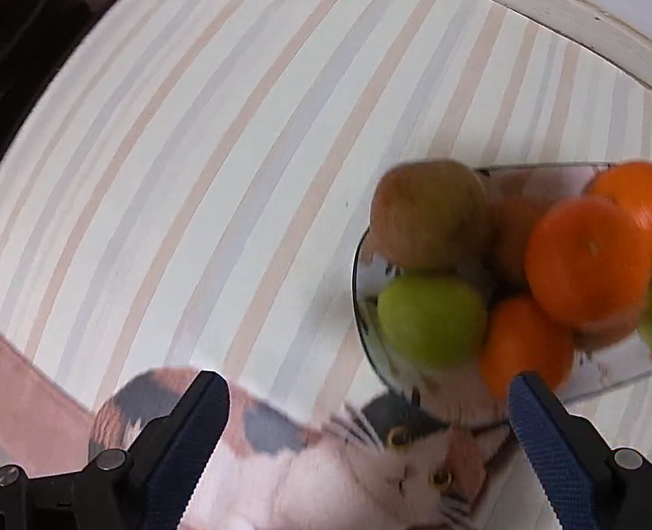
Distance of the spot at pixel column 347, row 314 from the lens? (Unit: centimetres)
Estimated at 25.6 centimetres.
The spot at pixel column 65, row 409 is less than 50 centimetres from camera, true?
yes
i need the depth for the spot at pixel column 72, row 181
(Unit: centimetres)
Depth: 28.5 centimetres.
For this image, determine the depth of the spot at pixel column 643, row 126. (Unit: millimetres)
Approximately 280 millimetres.
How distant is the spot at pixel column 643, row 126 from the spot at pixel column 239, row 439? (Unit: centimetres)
Looks like 42.8 centimetres.
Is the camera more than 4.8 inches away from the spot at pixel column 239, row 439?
yes
